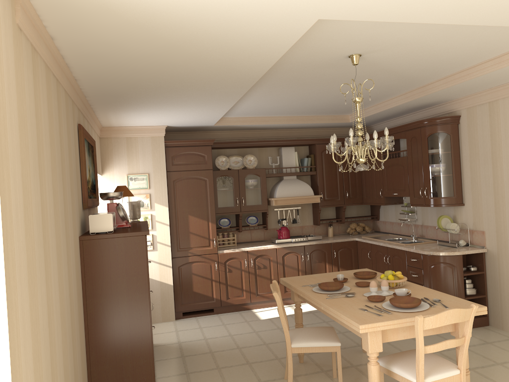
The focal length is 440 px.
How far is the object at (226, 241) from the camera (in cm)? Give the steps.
Edge pixels: (217, 240), (236, 240)
Actual size ≈ 27.2 cm
Size in the image = 236 - 217 = 19 px
Distance = focal length × actual size / size in the image = 440 × 27.2 / 19 = 629.9 cm
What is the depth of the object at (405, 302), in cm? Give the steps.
Edge pixels: (389, 301), (421, 302)
Actual size ≈ 21.4 cm
Size in the image = √((421 - 389)² + (302 - 301)²) = 32 px
Distance = focal length × actual size / size in the image = 440 × 21.4 / 32 = 294.2 cm
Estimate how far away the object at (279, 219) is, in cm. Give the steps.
Edge pixels: (278, 209), (279, 226)
Actual size ≈ 25.0 cm
Size in the image = √((279 - 278)² + (226 - 209)²) = 17 px
Distance = focal length × actual size / size in the image = 440 × 25.0 / 17 = 647.1 cm
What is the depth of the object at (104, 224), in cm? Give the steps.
Edge pixels: (89, 223), (115, 223)
Actual size ≈ 21.7 cm
Size in the image = 115 - 89 = 26 px
Distance = focal length × actual size / size in the image = 440 × 21.7 / 26 = 367.2 cm
